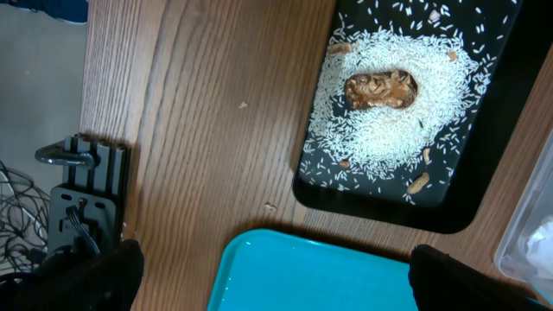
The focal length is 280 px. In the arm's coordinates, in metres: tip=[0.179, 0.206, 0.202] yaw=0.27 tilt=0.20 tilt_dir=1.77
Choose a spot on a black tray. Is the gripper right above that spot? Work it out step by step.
Black tray: at (444, 214)
Going straight down, the gripper lands at: (274, 137)
Gap right in the image: about 0.187 m
Gap up in the image: about -0.081 m
Image right, in the arm's axes = (cos(yaw), sin(yaw)) = (cos(0.27), sin(0.27)) = (0.964, 0.267)
Image up, in the arm's axes = (-sin(yaw), cos(yaw)) = (-0.267, 0.964)
Move = gap right * image right + gap up * image up = 0.187 * (0.964, 0.267) + (-0.081) * (-0.267, 0.964) = (0.202, -0.028) m
New position = tip + move = (0.179, 0.206) + (0.202, -0.028) = (0.381, 0.178) m
Distance to move = sqrt(0.202^2 + (-0.028)^2) = 0.204 m
Lined up (within 0.02 m)? 0.204 >= 0.02, so no
